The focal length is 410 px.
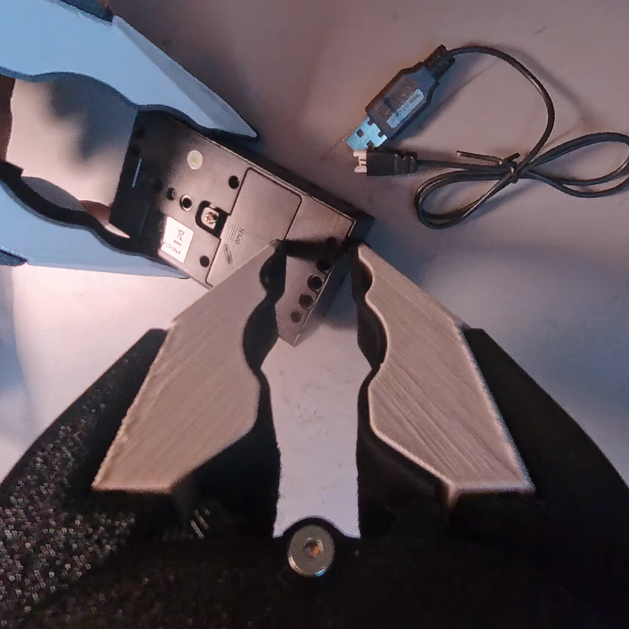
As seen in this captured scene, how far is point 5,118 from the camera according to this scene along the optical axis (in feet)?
0.593

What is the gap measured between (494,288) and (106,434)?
0.142 metres

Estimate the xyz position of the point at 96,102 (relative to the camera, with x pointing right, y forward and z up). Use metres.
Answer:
(-0.109, 0.202, 0.107)

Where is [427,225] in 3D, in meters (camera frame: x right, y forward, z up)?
(0.045, 0.159, 0.036)

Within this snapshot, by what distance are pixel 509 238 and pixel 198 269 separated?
0.414 ft

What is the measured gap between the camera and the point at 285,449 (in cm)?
20.5

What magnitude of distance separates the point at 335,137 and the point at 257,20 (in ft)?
0.201

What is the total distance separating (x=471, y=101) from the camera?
5.88 inches

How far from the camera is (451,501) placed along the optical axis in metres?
0.064

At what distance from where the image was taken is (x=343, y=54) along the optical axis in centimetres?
16.1

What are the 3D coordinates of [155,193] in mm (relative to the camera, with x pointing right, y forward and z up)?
(-67, 171, 52)

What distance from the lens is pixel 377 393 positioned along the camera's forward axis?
8.0 cm

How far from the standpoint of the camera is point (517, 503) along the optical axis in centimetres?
6.3

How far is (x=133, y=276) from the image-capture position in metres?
0.215

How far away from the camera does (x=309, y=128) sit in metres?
0.171

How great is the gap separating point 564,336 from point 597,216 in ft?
0.150
